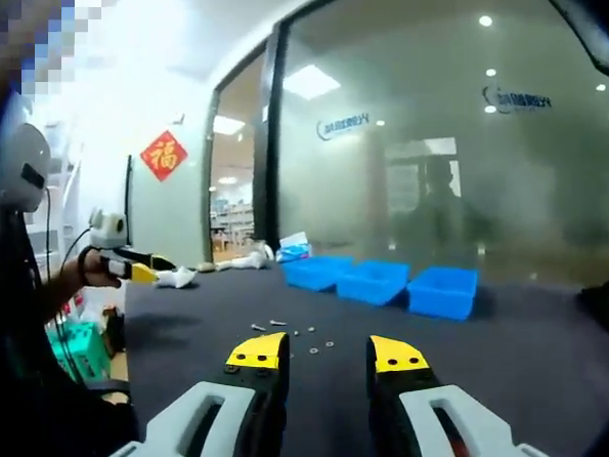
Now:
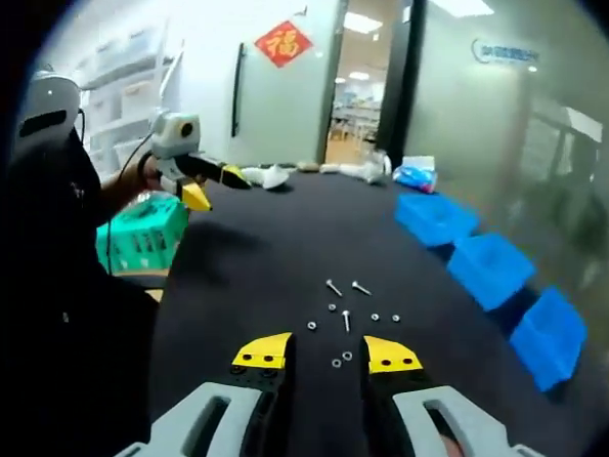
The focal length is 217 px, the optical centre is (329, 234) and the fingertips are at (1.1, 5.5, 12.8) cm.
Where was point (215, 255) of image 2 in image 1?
[162, 332]
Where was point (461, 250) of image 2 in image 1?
[344, 279]
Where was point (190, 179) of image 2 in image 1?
[135, 261]
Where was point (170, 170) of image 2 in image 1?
[115, 256]
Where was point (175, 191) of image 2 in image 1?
[122, 273]
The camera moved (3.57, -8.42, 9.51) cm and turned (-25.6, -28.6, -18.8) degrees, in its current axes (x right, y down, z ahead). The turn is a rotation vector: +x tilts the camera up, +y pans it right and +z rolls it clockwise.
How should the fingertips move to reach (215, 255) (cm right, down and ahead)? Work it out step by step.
Same point in image 1: (162, 332)
Lens distortion: too large to triangulate
Depth ≈ 27.7 cm
Right of the camera ≈ -16.2 cm
Down from the camera ≈ 3.0 cm
From the fingertips = (right, down, depth) - fingertips = (-16.2, 3.0, 27.7) - (1.1, 5.5, 12.8) = (-17.3, -2.5, 14.9) cm
Is that point where the fingertips would close? no
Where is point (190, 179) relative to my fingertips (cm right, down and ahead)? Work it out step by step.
Same point in image 1: (135, 261)
Lens distortion: too large to triangulate
Depth ≈ 21.5 cm
Right of the camera ≈ -16.6 cm
Down from the camera ≈ -6.5 cm
From the fingertips = (right, down, depth) - fingertips = (-16.6, -6.5, 21.5) - (1.1, 5.5, 12.8) = (-17.7, -12.0, 8.7) cm
Is that point where the fingertips would close? no
